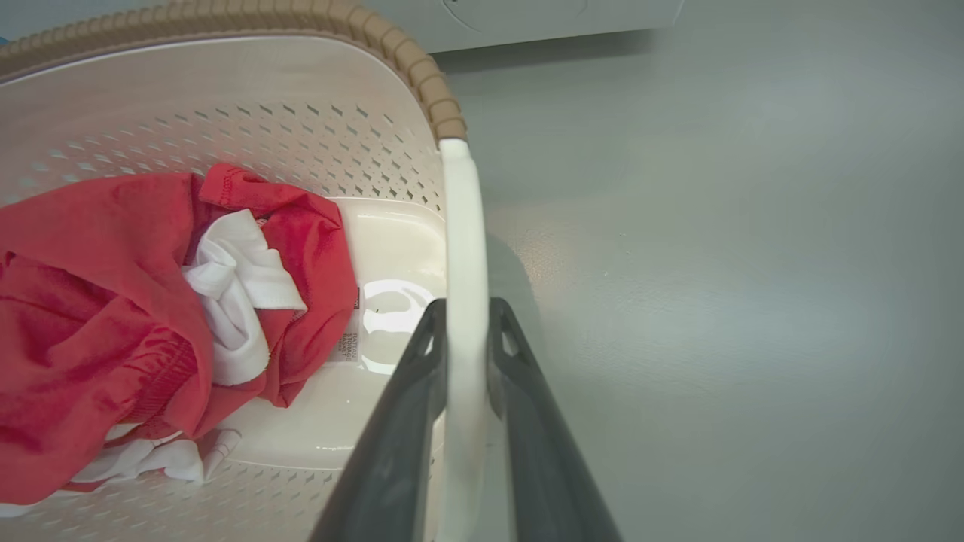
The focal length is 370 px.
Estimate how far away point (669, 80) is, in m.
0.27
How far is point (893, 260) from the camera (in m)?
0.23
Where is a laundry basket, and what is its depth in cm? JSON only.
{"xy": [289, 89], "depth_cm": 16.9}
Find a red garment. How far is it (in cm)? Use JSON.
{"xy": [105, 336], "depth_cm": 17.0}
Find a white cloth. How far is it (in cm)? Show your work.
Pixel: (239, 279)
Edges: (224, 216), (265, 366)
Size in the image = √((265 - 224)² + (366 - 216)²) = 156 px
Actual size ≈ 8.6 cm
Depth = focal length × actual size / size in the image = 370 × 8.6 / 156 = 20.4 cm
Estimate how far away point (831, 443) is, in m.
0.22
